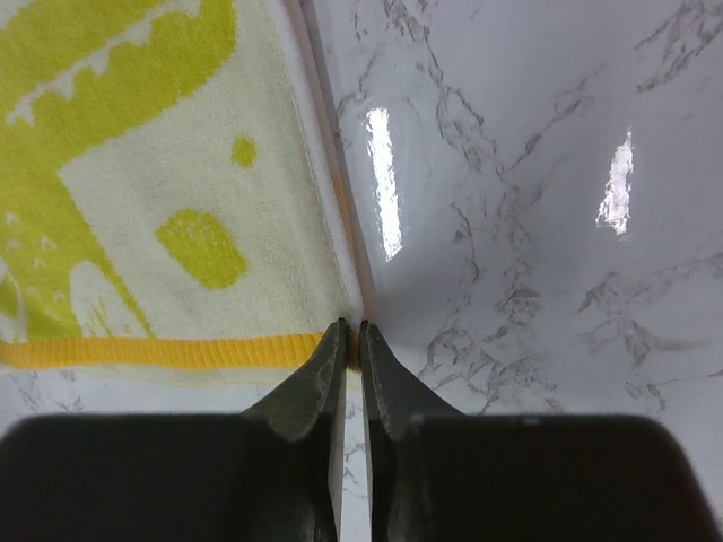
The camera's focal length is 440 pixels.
The camera is separated from the spot at pixel column 362, row 321 by 150 mm.
The camera is separated from the spot at pixel column 179, row 251 by 166 mm.
The camera is separated from the spot at pixel column 517, row 204 by 119 mm.
